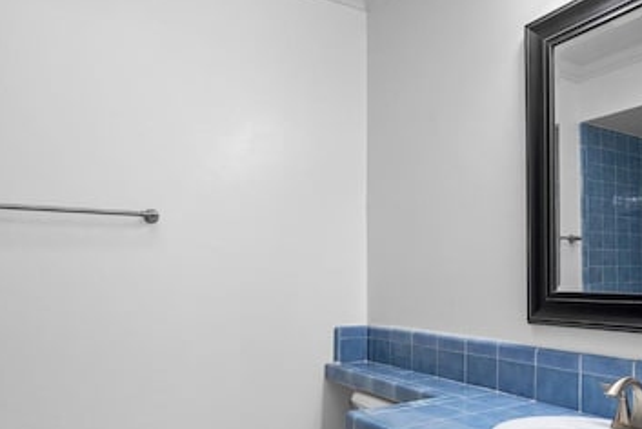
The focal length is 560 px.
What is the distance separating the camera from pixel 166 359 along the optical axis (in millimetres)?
1982

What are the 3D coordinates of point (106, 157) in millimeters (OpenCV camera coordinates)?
(-681, -175, 1976)

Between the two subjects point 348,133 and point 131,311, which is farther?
point 348,133

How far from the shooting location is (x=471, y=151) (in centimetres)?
183

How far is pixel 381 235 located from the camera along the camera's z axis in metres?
2.30

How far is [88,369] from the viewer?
6.18ft

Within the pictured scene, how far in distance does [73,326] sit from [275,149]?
93 centimetres

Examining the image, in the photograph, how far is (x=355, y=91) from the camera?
2.45m

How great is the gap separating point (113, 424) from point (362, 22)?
6.04 feet

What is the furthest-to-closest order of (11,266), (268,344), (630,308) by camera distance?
(268,344), (11,266), (630,308)

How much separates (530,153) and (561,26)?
34 cm

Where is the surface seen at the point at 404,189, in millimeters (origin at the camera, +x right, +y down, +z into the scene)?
(330, -91, 2163)

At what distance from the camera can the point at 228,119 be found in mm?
2176

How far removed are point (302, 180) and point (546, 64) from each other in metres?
1.05

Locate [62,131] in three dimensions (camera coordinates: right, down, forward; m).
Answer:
(-0.79, -0.25, 1.93)

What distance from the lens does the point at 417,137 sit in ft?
6.92

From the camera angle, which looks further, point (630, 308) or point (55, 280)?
point (55, 280)

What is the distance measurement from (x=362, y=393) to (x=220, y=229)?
79 centimetres

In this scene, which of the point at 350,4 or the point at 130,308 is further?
the point at 350,4

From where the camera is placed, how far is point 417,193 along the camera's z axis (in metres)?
2.09

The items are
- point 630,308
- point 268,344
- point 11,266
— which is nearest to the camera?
point 630,308

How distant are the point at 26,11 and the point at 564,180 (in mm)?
1685

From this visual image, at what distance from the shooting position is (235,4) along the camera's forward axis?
2.24 meters
